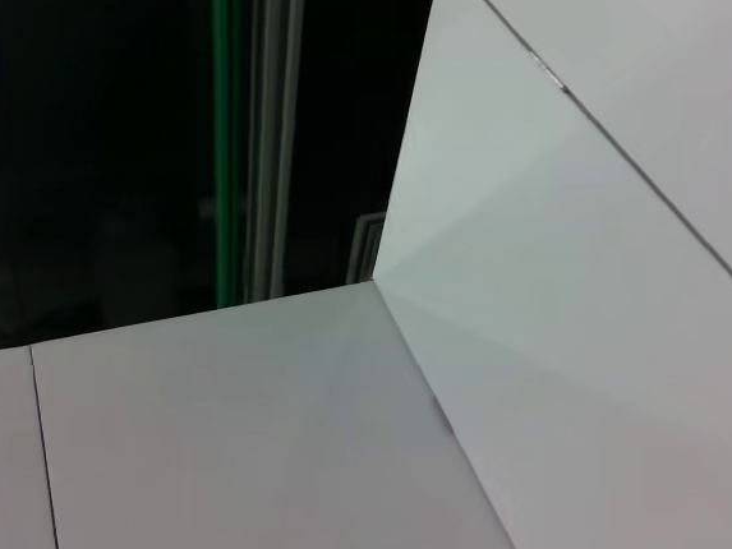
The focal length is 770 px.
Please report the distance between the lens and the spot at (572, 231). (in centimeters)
54.1 centimeters
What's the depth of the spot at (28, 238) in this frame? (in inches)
66.7 inches
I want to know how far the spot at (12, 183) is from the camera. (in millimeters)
1512 millimeters
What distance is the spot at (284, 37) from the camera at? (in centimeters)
131.7 centimeters
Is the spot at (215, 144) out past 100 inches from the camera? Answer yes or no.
no
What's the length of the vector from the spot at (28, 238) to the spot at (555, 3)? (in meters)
1.457 meters
